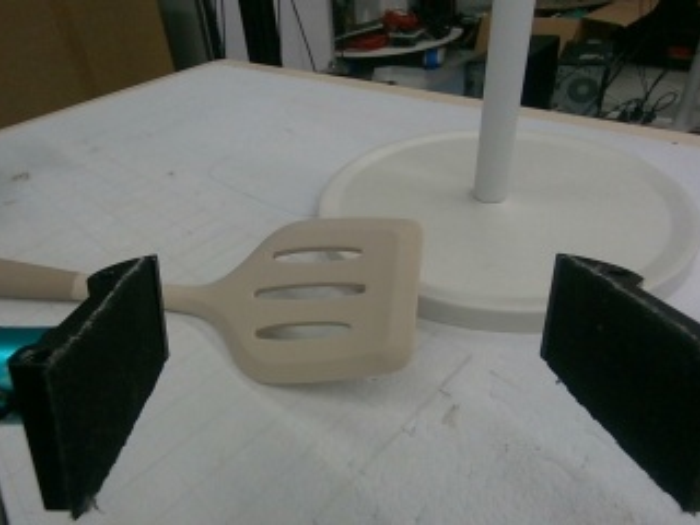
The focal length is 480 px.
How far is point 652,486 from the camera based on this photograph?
162mm

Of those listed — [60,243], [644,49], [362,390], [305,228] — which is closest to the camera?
[362,390]

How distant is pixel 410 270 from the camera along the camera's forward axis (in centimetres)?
18.8

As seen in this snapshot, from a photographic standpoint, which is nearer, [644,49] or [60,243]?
[60,243]

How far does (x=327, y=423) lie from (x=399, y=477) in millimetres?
34

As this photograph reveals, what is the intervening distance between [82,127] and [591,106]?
60.73 inches

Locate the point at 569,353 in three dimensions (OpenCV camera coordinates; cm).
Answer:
(4.2, 1.8, 9.6)

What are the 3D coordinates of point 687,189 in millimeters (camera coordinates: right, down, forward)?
(201, -44, 304)

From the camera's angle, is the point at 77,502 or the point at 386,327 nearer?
the point at 77,502

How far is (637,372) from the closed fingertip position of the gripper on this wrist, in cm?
5.9

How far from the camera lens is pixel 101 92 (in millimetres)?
1763

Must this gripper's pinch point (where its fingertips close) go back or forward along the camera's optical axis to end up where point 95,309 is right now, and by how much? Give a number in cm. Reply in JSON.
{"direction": "back", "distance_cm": 4.3}

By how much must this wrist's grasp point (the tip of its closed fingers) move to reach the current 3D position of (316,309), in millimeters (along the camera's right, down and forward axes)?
(-12, 13, 87)

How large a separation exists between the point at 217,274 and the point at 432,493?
0.541ft

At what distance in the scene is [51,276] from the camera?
10.04 inches

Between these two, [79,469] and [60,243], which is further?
[60,243]

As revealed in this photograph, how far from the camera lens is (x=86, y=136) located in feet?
1.599

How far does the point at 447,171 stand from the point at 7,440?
28.4 cm

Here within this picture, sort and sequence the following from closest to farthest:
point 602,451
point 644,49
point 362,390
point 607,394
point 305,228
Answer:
point 607,394 < point 602,451 < point 362,390 < point 305,228 < point 644,49

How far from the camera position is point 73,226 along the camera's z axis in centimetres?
32.9

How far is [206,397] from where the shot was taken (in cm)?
19.9

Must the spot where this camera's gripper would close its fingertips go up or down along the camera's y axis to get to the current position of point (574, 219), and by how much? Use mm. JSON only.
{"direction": "up", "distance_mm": 29}

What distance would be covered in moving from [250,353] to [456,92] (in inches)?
97.22

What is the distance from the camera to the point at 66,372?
0.060m

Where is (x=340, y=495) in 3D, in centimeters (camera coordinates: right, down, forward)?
(-0.4, 8.0, 16.3)

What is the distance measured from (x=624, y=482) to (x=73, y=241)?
1.080 ft

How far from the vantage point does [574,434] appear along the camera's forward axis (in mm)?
178
